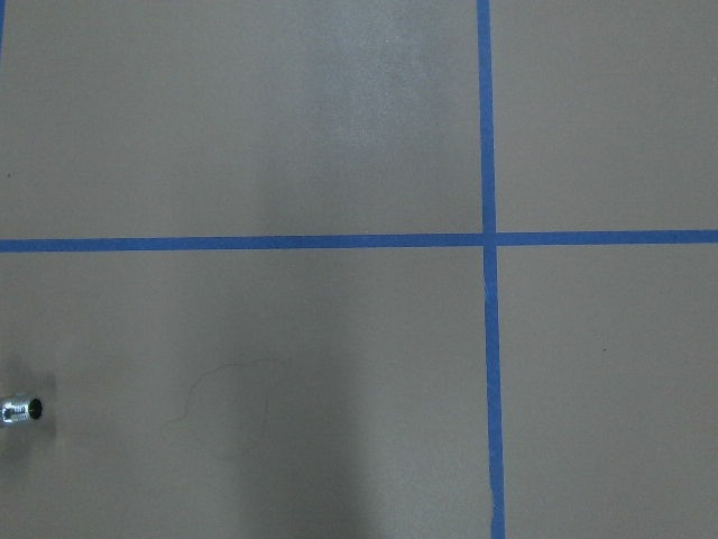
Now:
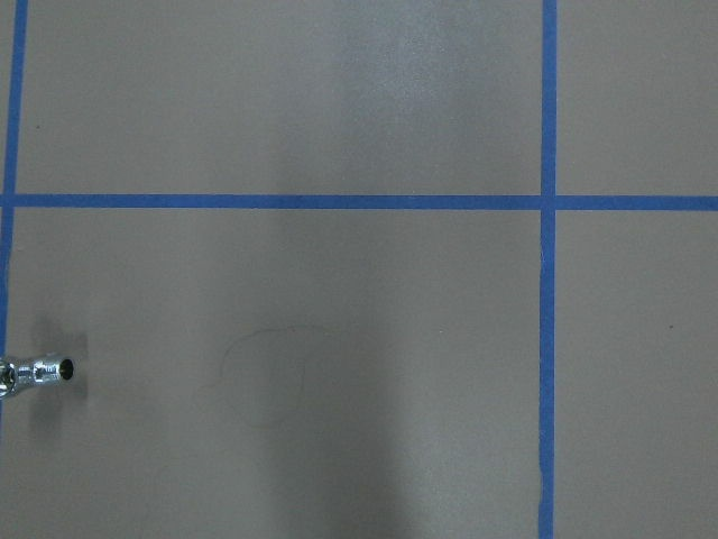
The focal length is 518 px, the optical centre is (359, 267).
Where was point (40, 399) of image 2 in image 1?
[8, 439]
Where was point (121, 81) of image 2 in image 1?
[90, 132]
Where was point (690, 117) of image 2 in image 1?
[612, 161]
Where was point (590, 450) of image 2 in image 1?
[536, 468]
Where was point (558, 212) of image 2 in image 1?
[498, 248]
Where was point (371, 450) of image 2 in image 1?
[333, 477]
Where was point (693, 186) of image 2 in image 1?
[618, 223]
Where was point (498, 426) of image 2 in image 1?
[451, 448]
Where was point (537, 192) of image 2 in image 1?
[480, 230]
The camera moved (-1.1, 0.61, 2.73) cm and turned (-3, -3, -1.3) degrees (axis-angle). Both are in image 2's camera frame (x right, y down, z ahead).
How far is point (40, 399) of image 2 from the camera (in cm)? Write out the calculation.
Same point in image 1: (8, 439)
Lens distortion: small
With the camera's turn undone = (8, 439) rotated by (3, 3, 1.3) degrees = (48, 397)
Shift in x = 48 − 40 = 8 px, too small to triangulate
Estimated depth ≈ 38.8 cm
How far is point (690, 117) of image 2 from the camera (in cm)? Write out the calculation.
Same point in image 1: (612, 161)
Lens distortion: small
With the camera's turn undone = (612, 161) rotated by (3, 3, 1.3) degrees = (653, 135)
Shift in x = 653 − 690 = -37 px
Pixels from centre = 653 − 359 = 294 px
Depth = (focal length × move right − pixels from centre × move ahead) / shift = (518 × (-1.1) − 294 × 2.73) / (-37) = (-569.8 − 802.62) / (-37) = -1372.42 / (-37) = 37.1 cm
